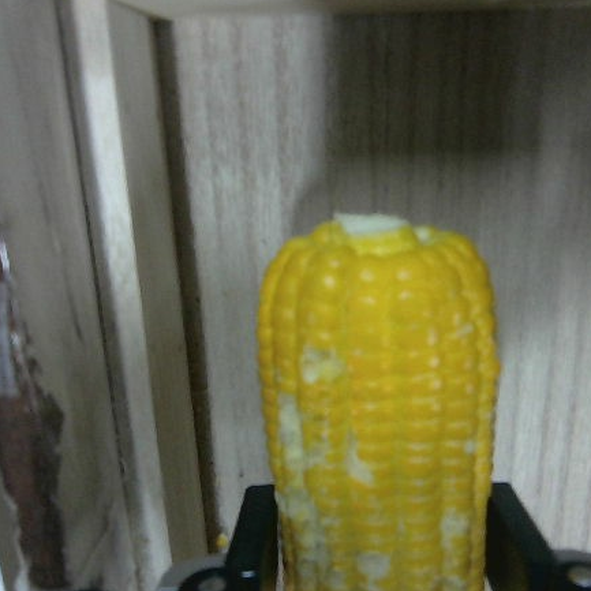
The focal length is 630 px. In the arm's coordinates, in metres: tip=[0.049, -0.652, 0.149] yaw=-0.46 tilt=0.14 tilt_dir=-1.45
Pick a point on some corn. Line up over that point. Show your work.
Corn: pixel (377, 358)
Going straight down, the gripper lands at: (377, 518)
Gap right in the picture ≈ -0.004 m
Gap up in the picture ≈ 0.053 m
Picture right, in the arm's axes = (cos(yaw), sin(yaw)) = (cos(-0.46), sin(-0.46)) = (0.896, -0.444)
Picture up, in the arm's axes = (-sin(yaw), cos(yaw)) = (0.444, 0.896)
Move = gap right * picture right + gap up * picture up = -0.004 * (0.896, -0.444) + 0.053 * (0.444, 0.896) = (0.020, 0.049) m
New position = tip + move = (0.049, -0.652) + (0.020, 0.049) = (0.069, -0.603) m
Distance to move = sqrt(0.020^2 + 0.049^2) = 0.053 m
Already lined up (within 0.02 m)? 0.053 >= 0.02, so no
